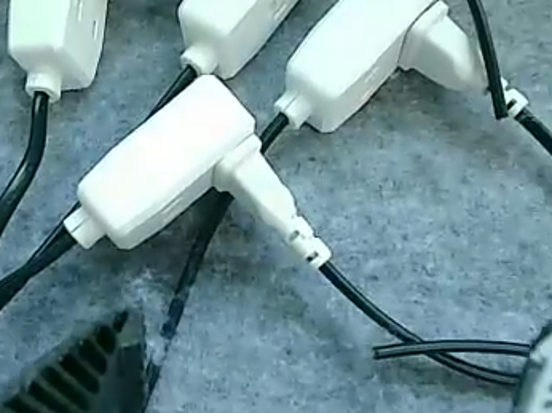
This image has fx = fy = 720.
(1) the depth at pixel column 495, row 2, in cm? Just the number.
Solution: 25.6
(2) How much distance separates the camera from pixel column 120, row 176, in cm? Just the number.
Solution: 18.5
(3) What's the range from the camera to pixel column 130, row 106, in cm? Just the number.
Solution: 23.3
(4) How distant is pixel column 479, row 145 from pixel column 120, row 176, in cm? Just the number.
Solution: 11.4
